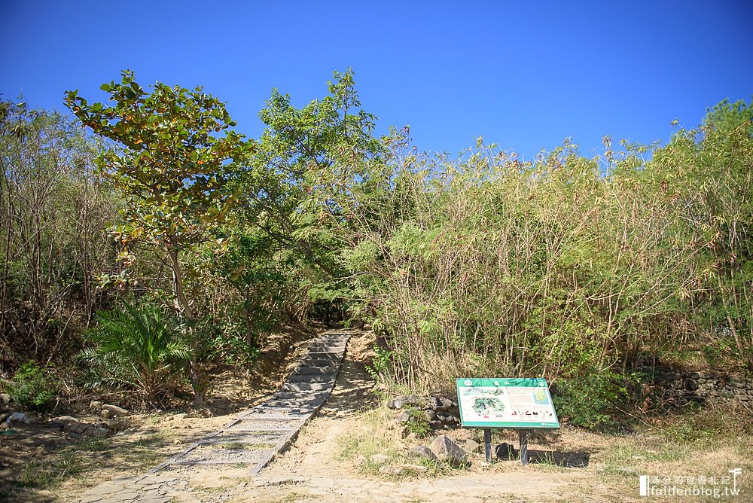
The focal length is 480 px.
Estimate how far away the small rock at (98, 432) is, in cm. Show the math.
Edge pixels: (86, 430), (111, 434)
Physical size ≈ 30.2 cm
Apparent size = √((111 − 86)² + (434 − 430)²) = 25 px
Depth = focal length × physical size ÷ apparent size = 480 × 30.2 ÷ 25 = 579.8 cm
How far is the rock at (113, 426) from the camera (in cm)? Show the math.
Edge pixels: (101, 427), (127, 424)
Physical size ≈ 32.9 cm
Apparent size = √((127 − 101)² + (427 − 424)²) = 26 px
Depth = focal length × physical size ÷ apparent size = 480 × 32.9 ÷ 26 = 607.4 cm
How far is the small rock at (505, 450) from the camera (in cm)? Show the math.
Edge pixels: (494, 452), (517, 452)
Physical size ≈ 22.4 cm
Apparent size = 517 − 494 = 23 px
Depth = focal length × physical size ÷ apparent size = 480 × 22.4 ÷ 23 = 467.5 cm
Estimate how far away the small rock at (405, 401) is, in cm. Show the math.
Edge pixels: (389, 407), (418, 400)
Physical size ≈ 36.9 cm
Apparent size = √((418 − 389)² + (407 − 400)²) = 30 px
Depth = focal length × physical size ÷ apparent size = 480 × 36.9 ÷ 30 = 590.4 cm
